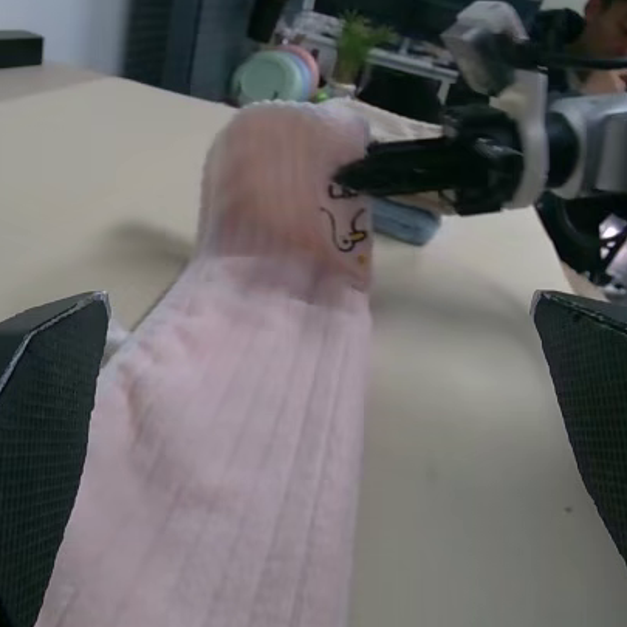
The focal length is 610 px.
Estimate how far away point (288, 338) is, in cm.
32.2
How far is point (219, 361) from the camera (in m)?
0.286
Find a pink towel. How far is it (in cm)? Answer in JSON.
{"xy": [219, 500], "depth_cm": 22.0}
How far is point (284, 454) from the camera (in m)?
0.247
